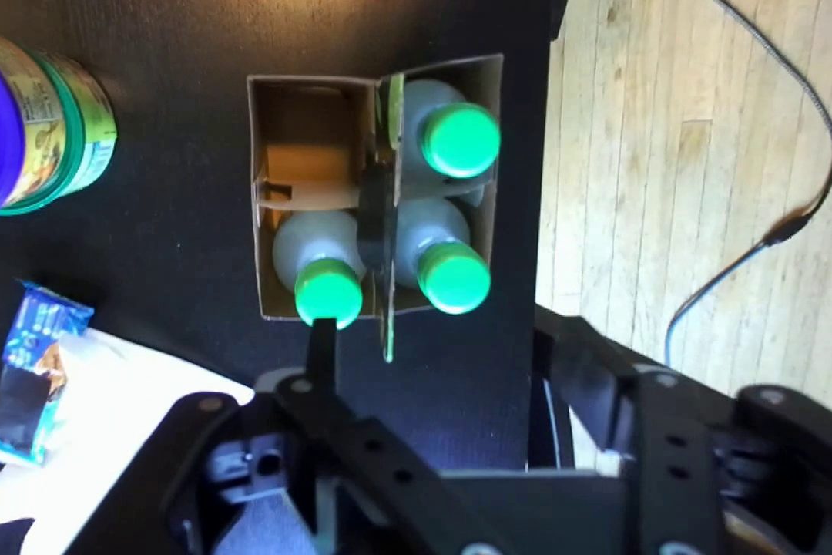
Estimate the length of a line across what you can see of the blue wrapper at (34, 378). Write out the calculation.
True size: about 4.1 cm
Edges: (1, 367), (64, 388)
Apparent size = sqrt((64 - 1)^2 + (388 - 367)^2) = 66 px
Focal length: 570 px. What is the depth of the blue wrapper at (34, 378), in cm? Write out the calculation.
Distance = focal length * true size / apparent size = 570 * 4.1 / 66 = 35.4 cm
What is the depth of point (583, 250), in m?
1.213
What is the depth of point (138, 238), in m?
0.364
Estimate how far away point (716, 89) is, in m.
1.144
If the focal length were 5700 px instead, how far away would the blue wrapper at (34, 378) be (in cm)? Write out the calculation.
Distance = focal length * true size / apparent size = 5700 * 4.1 / 66 = 354.1 cm
